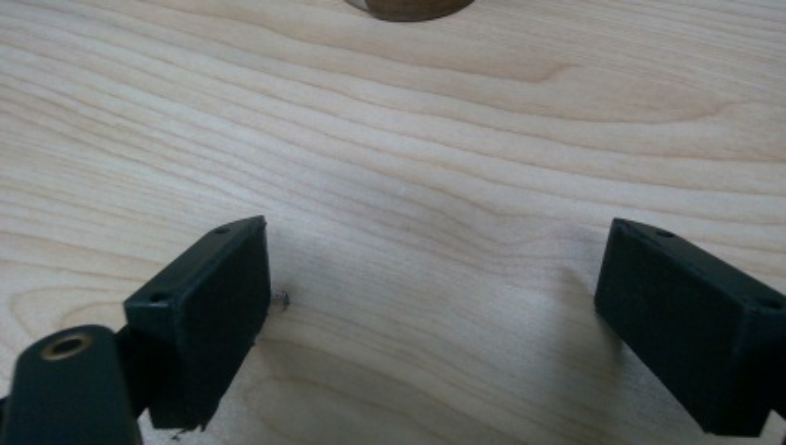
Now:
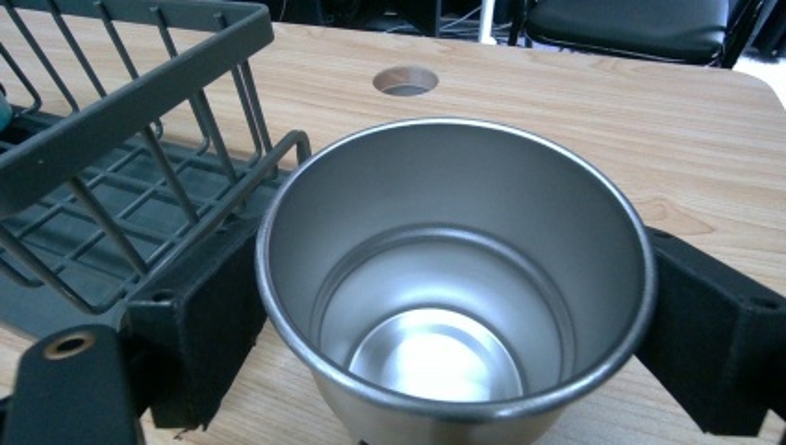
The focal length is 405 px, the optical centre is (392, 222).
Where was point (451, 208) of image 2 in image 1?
out of view
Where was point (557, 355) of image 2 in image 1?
out of view
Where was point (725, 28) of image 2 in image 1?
out of view
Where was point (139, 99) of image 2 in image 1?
out of view
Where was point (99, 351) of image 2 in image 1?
on the gripper
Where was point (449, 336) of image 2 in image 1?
out of view
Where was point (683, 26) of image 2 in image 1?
out of view
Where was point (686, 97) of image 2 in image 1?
out of view
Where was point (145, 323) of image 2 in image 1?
on the gripper
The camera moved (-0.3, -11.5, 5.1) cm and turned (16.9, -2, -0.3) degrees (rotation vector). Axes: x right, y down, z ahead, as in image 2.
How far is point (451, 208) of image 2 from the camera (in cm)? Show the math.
In image 1: out of view, so can't triangulate
Estimated depth ≈ 11.5 cm
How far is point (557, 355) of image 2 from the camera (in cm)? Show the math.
In image 1: out of view, so can't triangulate
Estimated depth ≈ 10.0 cm
